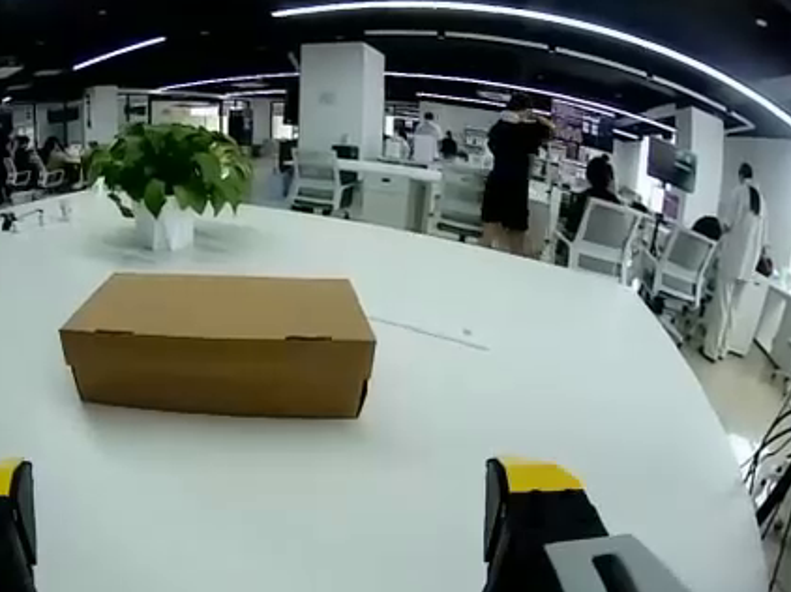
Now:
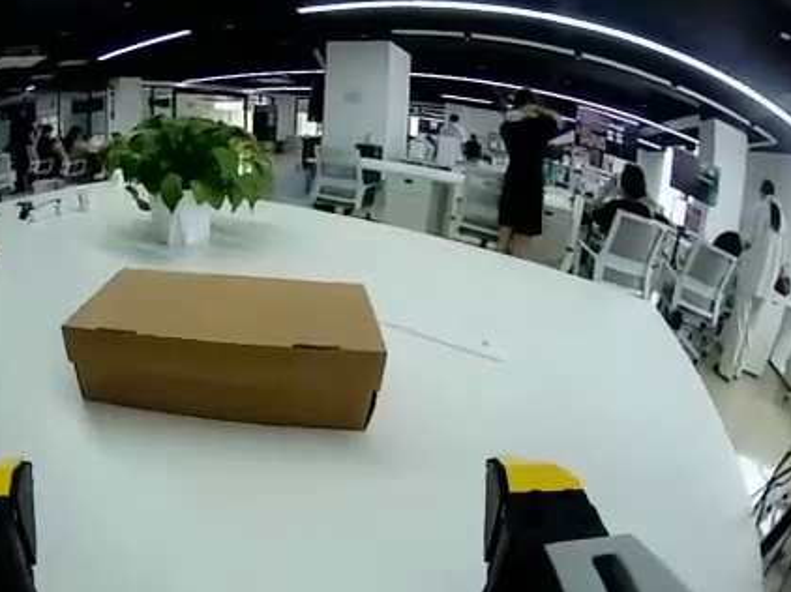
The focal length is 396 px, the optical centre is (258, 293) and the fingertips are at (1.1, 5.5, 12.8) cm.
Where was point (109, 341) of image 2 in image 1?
[106, 343]
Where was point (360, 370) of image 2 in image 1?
[350, 359]
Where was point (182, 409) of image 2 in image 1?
[178, 406]
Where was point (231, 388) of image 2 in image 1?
[226, 383]
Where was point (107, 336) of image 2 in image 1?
[105, 337]
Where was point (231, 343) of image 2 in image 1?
[224, 339]
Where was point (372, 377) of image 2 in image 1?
[362, 365]
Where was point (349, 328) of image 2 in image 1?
[338, 321]
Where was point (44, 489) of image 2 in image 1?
[43, 490]
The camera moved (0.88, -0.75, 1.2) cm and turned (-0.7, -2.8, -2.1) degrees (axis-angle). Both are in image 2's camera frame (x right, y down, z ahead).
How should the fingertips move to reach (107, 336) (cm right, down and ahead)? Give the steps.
Same point in image 1: (105, 337)
Lens distortion: too large to triangulate
Estimated depth ≈ 34.1 cm
Right of the camera ≈ -13.7 cm
Down from the camera ≈ 3.9 cm
From the fingertips = (right, down, depth) - fingertips = (-13.7, 3.9, 34.1) - (1.1, 5.5, 12.8) = (-14.8, -1.6, 21.3) cm
If I closed now, would that point be between the fingertips? no
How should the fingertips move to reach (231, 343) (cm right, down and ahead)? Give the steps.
Same point in image 1: (224, 339)
Lens distortion: small
With the camera's turn undone = (224, 339) rotated by (0.7, 2.8, 2.1) degrees = (242, 333)
Parallax in x = 242 - 231 = 11 px
Pixels from centre = 242 - 258 = -16 px
Depth = (focal length × move right - pixels from centre × move ahead) / parallax = (396 × 0.88 - (-16) × 1.2) / 11 = (348.48 - (-19.2)) / 11 = 367.68 / 11 = 33.4 cm
Right of the camera = (x - centre x) × depth / focal length = (231 - 258) × 33.4 / 396 = -2.3 cm
Down from the camera = (y - centre y) × depth / focal length = (343 - 293) × 33.4 / 396 = 4.2 cm
From the fingertips = (right, down, depth) - fingertips = (-2.3, 4.2, 33.4) - (1.1, 5.5, 12.8) = (-3.4, -1.3, 20.6) cm
If I closed now, would that point be between the fingertips? no
